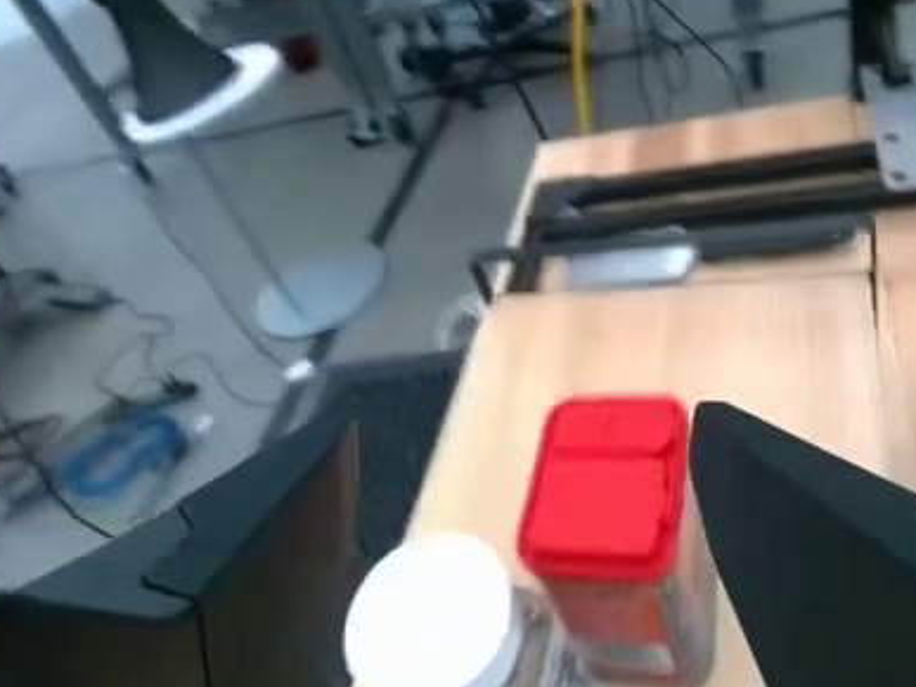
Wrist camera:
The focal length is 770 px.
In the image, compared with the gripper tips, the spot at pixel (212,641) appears lower.
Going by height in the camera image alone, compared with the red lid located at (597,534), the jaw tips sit higher.
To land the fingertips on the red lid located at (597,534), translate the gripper 28mm right, 83mm down and 91mm forward.
